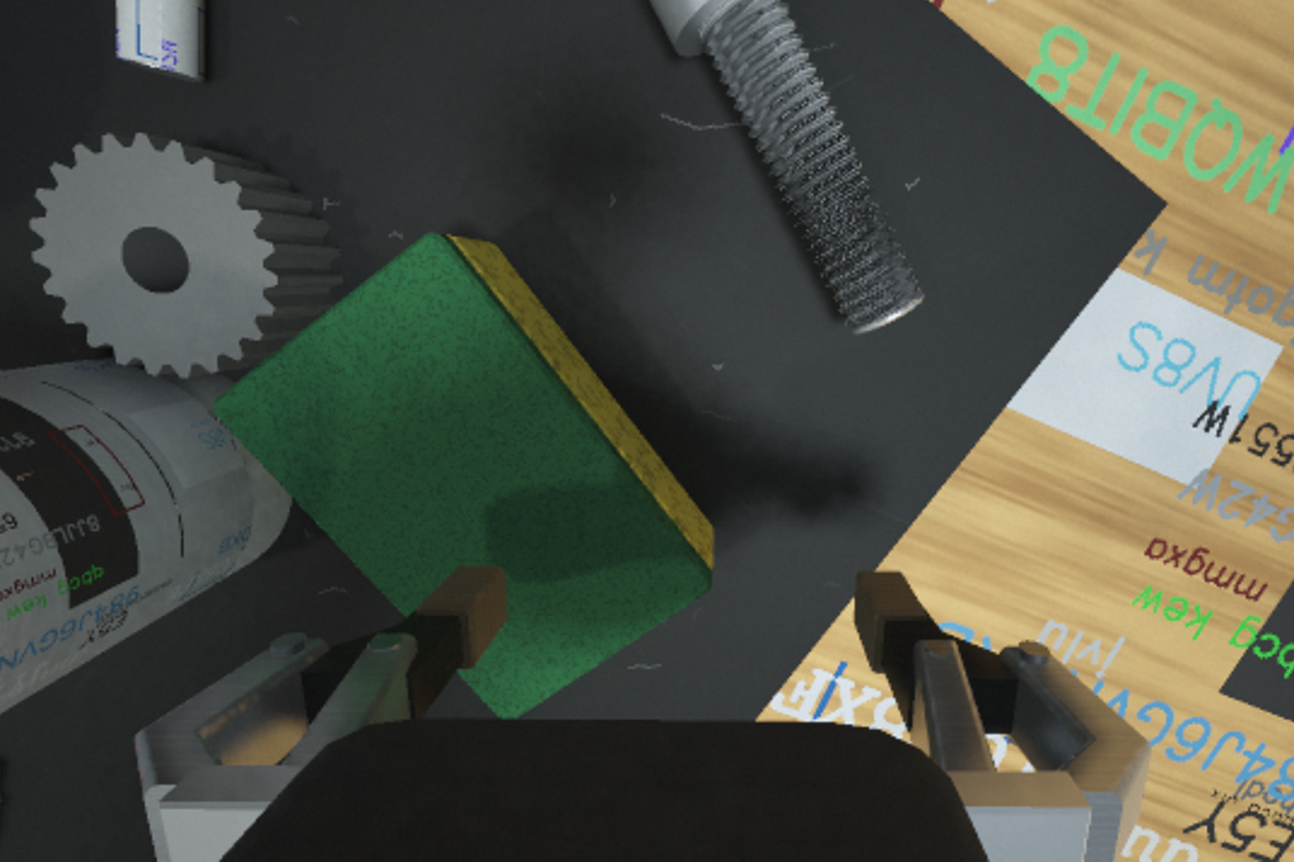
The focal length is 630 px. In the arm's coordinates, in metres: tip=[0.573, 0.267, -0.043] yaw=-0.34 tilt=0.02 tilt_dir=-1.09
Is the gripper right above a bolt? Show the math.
Bolt: pixel (797, 141)
Going straight down, the gripper lands at: (685, 565)
Error right in the picture ≈ 0.023 m
Error up in the picture ≈ 0.094 m
Picture right, in the arm's axes = (cos(yaw), sin(yaw)) = (cos(-0.34), sin(-0.34)) = (0.943, -0.333)
Picture up, in the arm's axes = (-sin(yaw), cos(yaw)) = (0.333, 0.943)
Move = error right × picture right + error up × picture up = 0.023 × (0.943, -0.333) + 0.094 × (0.333, 0.943) = (0.053, 0.081) m
New position = tip + move = (0.573, 0.267) + (0.053, 0.081) = (0.626, 0.348) m
Distance to move = √(0.053² + 0.081²) = 0.097 m
Lined up (within 0.02 m)? 0.097 ≥ 0.02, so no
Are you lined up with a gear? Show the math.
Gear: pixel (143, 264)
Going straight down, the gripper lands at: (685, 565)
Error right in the picture ≈ -0.122 m
Error up in the picture ≈ 0.065 m
Picture right, in the arm's axes = (cos(yaw), sin(yaw)) = (cos(-0.34), sin(-0.34)) = (0.943, -0.333)
Picture up, in the arm's axes = (-sin(yaw), cos(yaw)) = (0.333, 0.943)
Move = error right × picture right + error up × picture up = -0.122 × (0.943, -0.333) + 0.065 × (0.333, 0.943) = (-0.093, 0.102) m
New position = tip + move = (0.573, 0.267) + (-0.093, 0.102) = (0.480, 0.369) m
Distance to move = √((-0.093)² + 0.102²) = 0.138 m
Lined up (within 0.02 m)? 0.138 ≥ 0.02, so no
